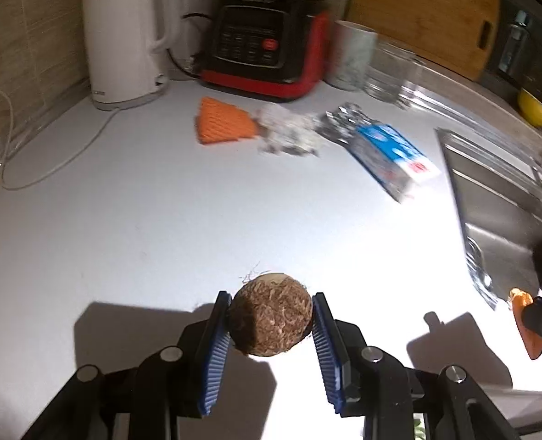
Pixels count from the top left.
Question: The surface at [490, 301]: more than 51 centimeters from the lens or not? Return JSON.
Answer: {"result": false}

